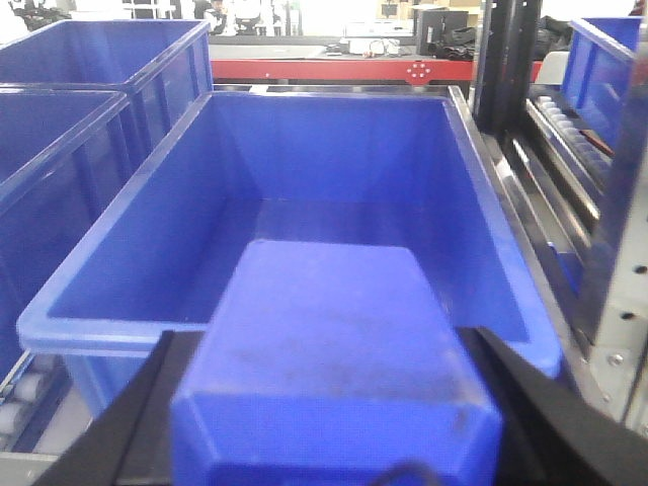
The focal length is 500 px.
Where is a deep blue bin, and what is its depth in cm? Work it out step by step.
Pixel: (329, 375)
Endpoints: (191, 362), (471, 362)
Size in pixels = 471 - 191 = 280 px
Physical size ≈ 4.1 cm
Depth = focal length × physical size / size in pixels = 500 × 4.1 / 280 = 7.3 cm
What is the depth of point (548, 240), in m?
0.754
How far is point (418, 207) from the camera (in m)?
0.772
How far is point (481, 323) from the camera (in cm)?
44.2
